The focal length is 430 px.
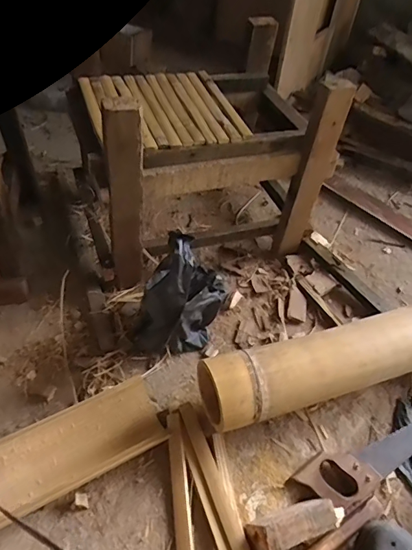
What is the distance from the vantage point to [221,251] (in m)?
1.046

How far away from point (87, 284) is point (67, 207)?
10.26 inches

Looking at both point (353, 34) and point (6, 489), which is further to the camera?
point (353, 34)

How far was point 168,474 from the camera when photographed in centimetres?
69.6

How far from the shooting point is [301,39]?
137.1cm

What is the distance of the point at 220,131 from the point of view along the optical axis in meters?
0.812

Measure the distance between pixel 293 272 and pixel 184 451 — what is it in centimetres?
48.4

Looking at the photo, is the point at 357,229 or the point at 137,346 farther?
the point at 357,229

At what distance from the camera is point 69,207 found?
1.087 meters

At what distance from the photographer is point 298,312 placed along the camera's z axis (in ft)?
3.083

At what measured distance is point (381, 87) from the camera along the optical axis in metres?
1.573

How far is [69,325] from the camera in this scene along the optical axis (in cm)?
88.1

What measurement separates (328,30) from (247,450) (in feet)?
4.746

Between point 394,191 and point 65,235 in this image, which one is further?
point 394,191

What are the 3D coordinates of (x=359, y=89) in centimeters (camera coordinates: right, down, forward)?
(53.5, -64.5, 151.0)

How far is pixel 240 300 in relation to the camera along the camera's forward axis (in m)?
0.960

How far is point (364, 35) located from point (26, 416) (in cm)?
165.5

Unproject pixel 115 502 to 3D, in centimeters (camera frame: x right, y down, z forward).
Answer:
(-14.0, 35.2, 67.1)

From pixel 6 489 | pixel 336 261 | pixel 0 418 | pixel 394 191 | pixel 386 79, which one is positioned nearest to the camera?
pixel 6 489

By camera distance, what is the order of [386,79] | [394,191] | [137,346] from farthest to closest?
[386,79]
[394,191]
[137,346]

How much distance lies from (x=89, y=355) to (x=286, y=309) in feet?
1.380

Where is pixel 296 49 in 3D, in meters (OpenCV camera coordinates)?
(0.286, -0.712, 1.373)

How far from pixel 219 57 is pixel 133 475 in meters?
1.501
